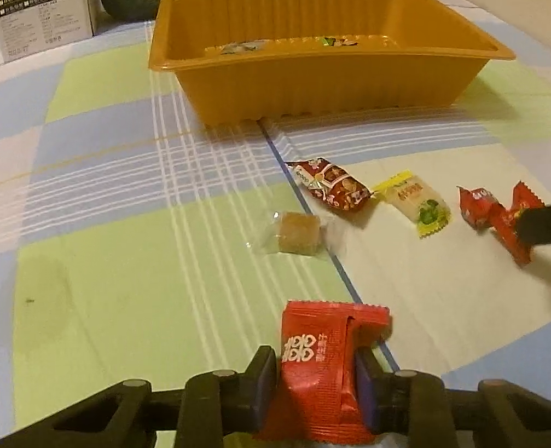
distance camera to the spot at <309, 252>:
212 millimetres
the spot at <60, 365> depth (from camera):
165 millimetres
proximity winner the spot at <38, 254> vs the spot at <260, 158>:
the spot at <38, 254>
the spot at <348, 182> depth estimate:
224 millimetres
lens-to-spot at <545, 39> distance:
470 millimetres
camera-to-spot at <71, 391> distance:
157 millimetres
